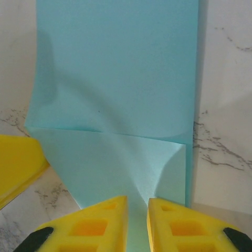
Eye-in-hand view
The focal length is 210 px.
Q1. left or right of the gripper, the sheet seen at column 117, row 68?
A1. left

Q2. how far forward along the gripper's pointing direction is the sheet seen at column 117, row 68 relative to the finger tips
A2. 1.2 in

